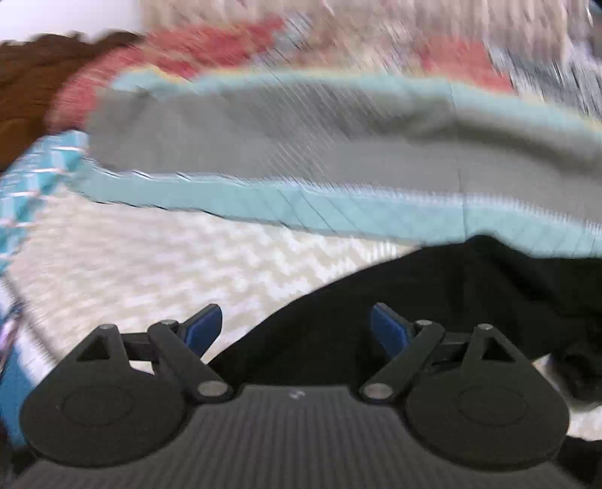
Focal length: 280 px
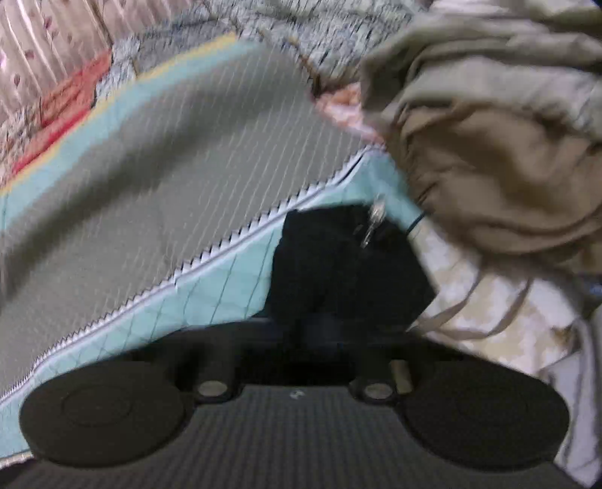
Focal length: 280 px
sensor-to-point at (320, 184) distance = 0.214 metres
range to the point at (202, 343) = 0.077 metres
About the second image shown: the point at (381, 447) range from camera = 0.039 metres
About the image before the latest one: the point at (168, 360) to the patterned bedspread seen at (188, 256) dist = 0.276 metres
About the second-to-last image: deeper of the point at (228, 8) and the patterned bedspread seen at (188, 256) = the point at (228, 8)
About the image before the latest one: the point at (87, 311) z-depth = 0.273 metres
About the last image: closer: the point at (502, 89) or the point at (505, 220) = the point at (502, 89)
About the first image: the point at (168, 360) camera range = 0.066 metres
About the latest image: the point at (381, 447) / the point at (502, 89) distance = 0.169 metres
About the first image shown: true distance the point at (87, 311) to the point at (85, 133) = 0.596 metres
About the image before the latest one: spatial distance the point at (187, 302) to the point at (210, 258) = 0.063 metres
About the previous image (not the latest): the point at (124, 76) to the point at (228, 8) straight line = 0.647 metres
